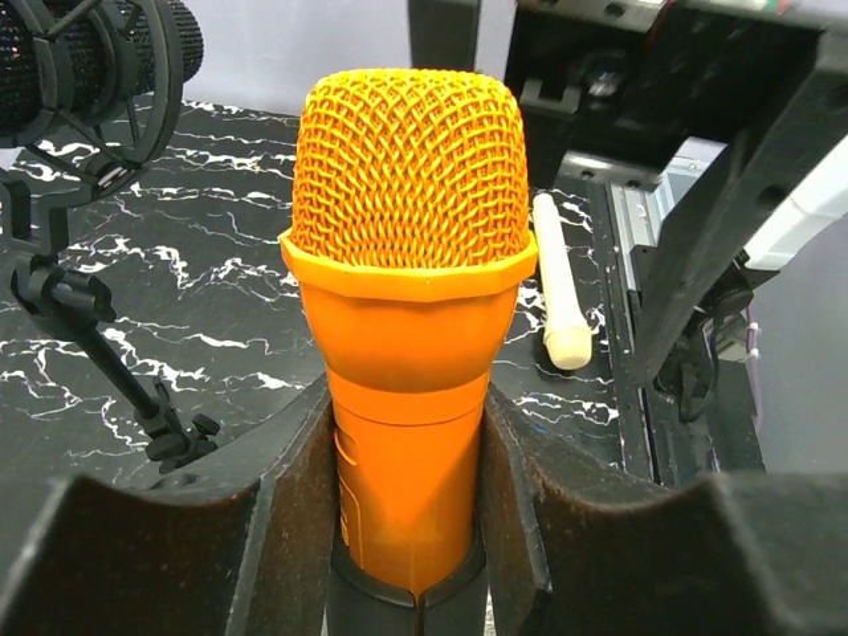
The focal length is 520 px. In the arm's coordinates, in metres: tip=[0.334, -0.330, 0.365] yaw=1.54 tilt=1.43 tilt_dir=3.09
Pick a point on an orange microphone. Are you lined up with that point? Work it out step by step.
Orange microphone: at (407, 245)
Going straight down, the gripper lands at: (407, 385)
Offset right in the image ≈ -0.008 m
Offset up in the image ≈ -0.007 m (measured in the arm's xy plane; from this camera angle, the point appears above the landing spot)
Image right, in the arm's axes = (cos(yaw), sin(yaw)) = (cos(1.54), sin(1.54)) = (0.031, 1.000)
Image up, in the arm's axes = (-sin(yaw), cos(yaw)) = (-1.000, 0.031)
Move = offset right * image right + offset up * image up = -0.008 * (0.031, 1.000) + (-0.007) * (-1.000, 0.031) = (0.007, -0.008) m
Target = tip + move = (0.334, -0.330) + (0.007, -0.008) = (0.341, -0.338) m
Distance to move = sqrt(0.007^2 + (-0.008)^2) = 0.011 m
Lined up (within 0.02 m)? 0.011 < 0.02, so yes
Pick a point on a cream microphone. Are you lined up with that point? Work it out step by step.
Cream microphone: at (566, 330)
Going straight down, the gripper lands at: (407, 385)
Offset right in the image ≈ 0.197 m
Offset up in the image ≈ 0.208 m
Image right, in the arm's axes = (cos(yaw), sin(yaw)) = (cos(1.54), sin(1.54)) = (0.031, 1.000)
Image up, in the arm's axes = (-sin(yaw), cos(yaw)) = (-1.000, 0.031)
Move = offset right * image right + offset up * image up = 0.197 * (0.031, 1.000) + 0.208 * (-1.000, 0.031) = (-0.202, 0.203) m
Target = tip + move = (0.334, -0.330) + (-0.202, 0.203) = (0.132, -0.127) m
Distance to move = sqrt((-0.202)^2 + 0.203^2) = 0.286 m
Lined up (within 0.02 m)? 0.286 >= 0.02, so no
